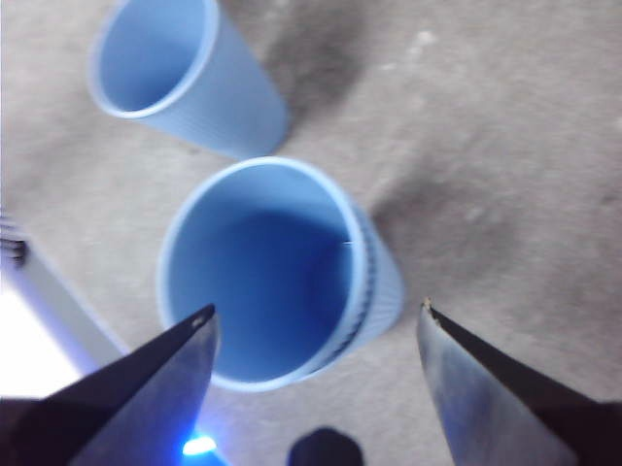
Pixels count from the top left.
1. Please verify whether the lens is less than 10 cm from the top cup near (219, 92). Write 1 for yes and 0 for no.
0
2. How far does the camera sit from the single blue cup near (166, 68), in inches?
Depth: 11 in.
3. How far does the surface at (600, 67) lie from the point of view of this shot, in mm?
Close to 242 mm.
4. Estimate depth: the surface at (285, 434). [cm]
I'd estimate 27 cm.
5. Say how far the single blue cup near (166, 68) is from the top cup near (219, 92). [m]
About 0.07 m, straight-line.
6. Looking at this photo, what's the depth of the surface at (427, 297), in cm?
About 25 cm from the camera.
